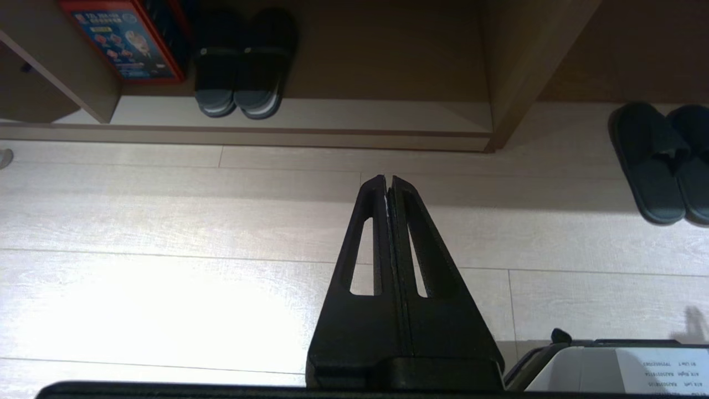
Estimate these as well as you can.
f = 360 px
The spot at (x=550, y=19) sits 48.8 centimetres from the camera.
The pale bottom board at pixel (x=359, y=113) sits 73.0 centimetres from the camera.
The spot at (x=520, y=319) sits 64.6 centimetres from the camera.
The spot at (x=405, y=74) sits 76.0 centimetres from the camera.
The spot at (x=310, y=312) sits 65.8 centimetres from the camera.
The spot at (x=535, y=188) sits 73.9 centimetres from the camera.
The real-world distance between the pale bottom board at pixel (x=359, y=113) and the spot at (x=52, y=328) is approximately 70.6 centimetres.
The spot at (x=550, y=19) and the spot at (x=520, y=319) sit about 48.6 centimetres from each other.
